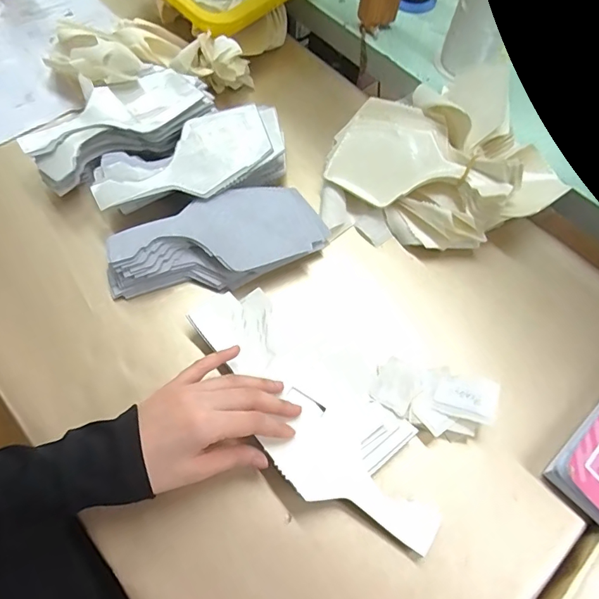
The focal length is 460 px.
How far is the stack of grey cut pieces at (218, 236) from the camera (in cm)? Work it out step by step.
Edge pixels: (108, 282), (322, 221)
Real span ~ 22.1 cm
Span in pixels = sqrt((322 - 108)**2 + (282 - 221)**2) = 223 px
Depth = focal length * real span / span in pixels = 460 * 22.1 / 223 = 45.6 cm
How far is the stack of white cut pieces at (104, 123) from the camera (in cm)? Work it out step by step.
Edge pixels: (30, 157), (205, 86)
Real span ~ 20.8 cm
Span in pixels = sqrt((205 - 30)**2 + (157 - 86)**2) = 189 px
Depth = focal length * real span / span in pixels = 460 * 20.8 / 189 = 50.6 cm
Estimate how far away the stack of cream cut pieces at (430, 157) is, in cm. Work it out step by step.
Edge pixels: (321, 189), (569, 189)
Real span ~ 26.6 cm
Span in pixels = 569 - 321 = 248 px
Depth = focal length * real span / span in pixels = 460 * 26.6 / 248 = 49.3 cm
